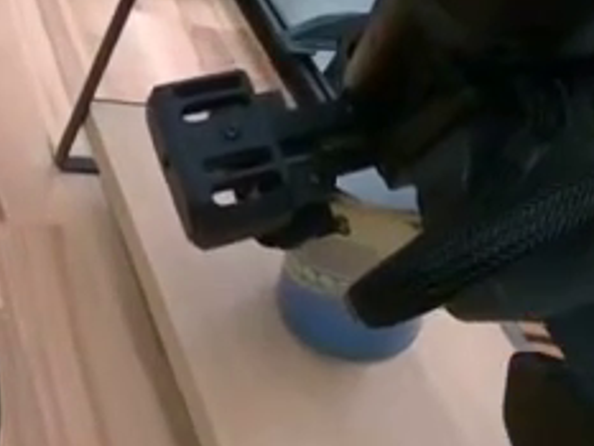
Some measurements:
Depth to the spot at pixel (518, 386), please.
11.0 centimetres
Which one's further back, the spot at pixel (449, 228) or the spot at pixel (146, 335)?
The spot at pixel (146, 335)
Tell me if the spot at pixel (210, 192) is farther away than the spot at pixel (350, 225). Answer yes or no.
No
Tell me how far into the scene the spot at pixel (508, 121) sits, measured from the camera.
23.3 centimetres
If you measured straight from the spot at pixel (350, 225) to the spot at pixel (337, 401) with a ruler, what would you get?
10.0 centimetres
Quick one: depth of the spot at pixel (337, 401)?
36.2 centimetres
